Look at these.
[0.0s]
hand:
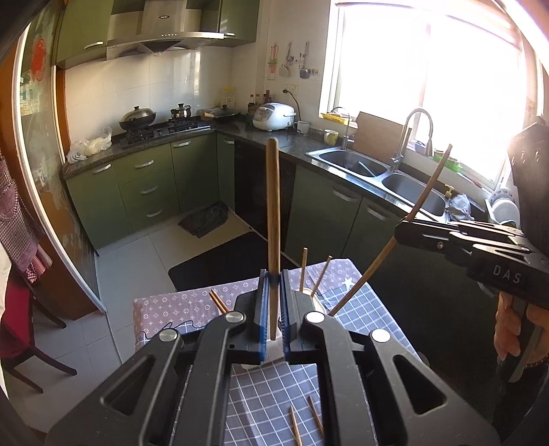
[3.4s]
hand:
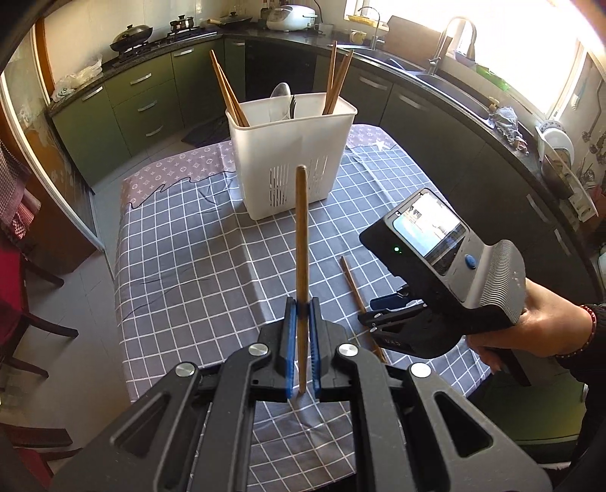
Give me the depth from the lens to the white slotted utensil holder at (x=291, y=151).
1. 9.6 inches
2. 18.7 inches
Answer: 1. 9.6 inches
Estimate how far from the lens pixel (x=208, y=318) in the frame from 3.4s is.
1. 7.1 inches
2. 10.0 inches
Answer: 2. 10.0 inches
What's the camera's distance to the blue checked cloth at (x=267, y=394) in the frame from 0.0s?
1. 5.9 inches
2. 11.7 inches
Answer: 2. 11.7 inches
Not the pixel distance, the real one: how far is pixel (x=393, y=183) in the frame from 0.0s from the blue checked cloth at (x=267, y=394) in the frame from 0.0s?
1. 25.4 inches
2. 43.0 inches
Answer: 2. 43.0 inches
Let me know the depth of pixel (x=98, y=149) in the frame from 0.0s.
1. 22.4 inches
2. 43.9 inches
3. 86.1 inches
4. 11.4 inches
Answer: 2. 43.9 inches
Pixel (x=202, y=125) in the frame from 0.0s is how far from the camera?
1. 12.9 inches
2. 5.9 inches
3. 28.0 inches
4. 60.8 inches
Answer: 4. 60.8 inches
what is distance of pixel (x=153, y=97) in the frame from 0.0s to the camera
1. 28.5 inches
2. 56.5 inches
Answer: 2. 56.5 inches
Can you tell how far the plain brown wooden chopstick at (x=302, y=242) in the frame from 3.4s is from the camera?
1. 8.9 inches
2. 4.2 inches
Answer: 2. 4.2 inches
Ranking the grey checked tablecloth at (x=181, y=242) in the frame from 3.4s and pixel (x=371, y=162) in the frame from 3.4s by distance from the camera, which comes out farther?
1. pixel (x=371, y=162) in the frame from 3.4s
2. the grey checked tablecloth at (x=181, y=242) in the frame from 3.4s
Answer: 1. pixel (x=371, y=162) in the frame from 3.4s
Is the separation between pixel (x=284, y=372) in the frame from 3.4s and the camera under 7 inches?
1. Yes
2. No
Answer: 1. Yes
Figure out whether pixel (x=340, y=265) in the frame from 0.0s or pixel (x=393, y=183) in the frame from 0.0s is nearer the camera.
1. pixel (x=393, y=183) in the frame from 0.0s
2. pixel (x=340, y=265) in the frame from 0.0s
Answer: 2. pixel (x=340, y=265) in the frame from 0.0s
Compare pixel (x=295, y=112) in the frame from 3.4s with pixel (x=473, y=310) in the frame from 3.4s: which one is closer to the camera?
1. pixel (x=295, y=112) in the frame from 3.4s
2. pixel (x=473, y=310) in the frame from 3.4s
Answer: 2. pixel (x=473, y=310) in the frame from 3.4s
